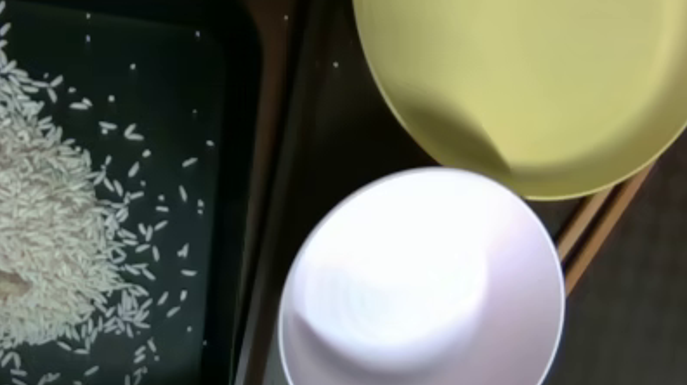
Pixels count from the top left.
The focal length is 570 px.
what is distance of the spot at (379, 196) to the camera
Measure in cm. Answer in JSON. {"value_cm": 22.7}
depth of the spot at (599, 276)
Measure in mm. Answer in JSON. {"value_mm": 294}
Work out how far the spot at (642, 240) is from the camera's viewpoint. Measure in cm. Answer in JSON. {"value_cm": 29.9}
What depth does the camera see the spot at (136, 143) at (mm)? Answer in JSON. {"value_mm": 229}
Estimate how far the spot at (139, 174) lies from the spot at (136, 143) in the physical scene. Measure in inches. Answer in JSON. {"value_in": 0.5}
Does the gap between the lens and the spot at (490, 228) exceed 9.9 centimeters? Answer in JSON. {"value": true}
